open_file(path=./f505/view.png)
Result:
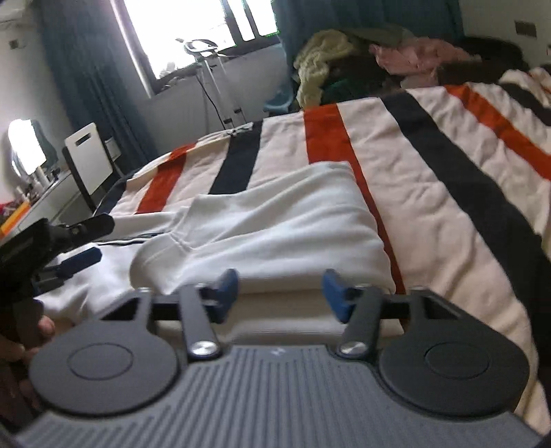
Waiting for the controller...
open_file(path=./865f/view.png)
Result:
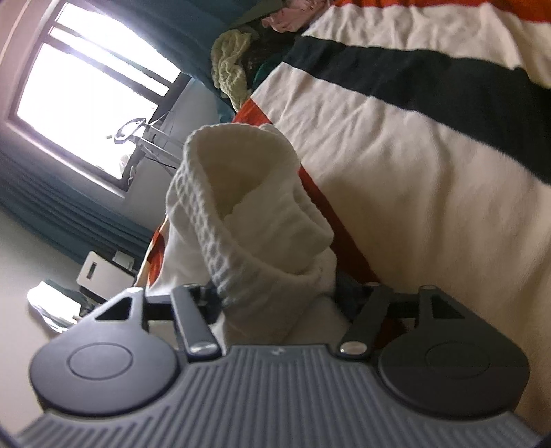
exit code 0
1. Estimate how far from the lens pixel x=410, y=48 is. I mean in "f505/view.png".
1.06 m
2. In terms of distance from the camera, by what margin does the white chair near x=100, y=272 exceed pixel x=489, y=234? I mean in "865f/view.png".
1.18 m
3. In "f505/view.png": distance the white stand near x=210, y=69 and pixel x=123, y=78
0.77 m
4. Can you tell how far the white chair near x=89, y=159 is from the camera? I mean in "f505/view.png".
1.20 m
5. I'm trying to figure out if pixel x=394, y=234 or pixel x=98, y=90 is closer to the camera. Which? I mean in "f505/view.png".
pixel x=394, y=234
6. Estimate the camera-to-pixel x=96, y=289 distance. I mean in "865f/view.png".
1.17 m
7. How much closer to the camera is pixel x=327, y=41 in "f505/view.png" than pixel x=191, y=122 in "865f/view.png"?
0.39 m
